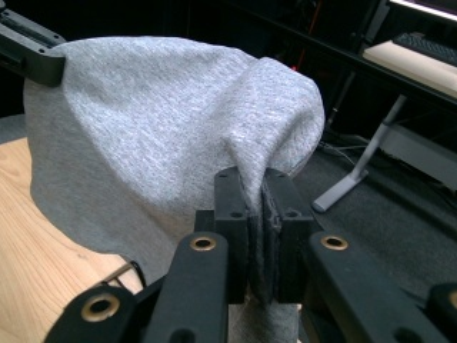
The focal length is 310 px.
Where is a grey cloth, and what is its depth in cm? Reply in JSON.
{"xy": [169, 110], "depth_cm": 17.7}
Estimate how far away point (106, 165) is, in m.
0.175
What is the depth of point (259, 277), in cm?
9.0
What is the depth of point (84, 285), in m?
0.377
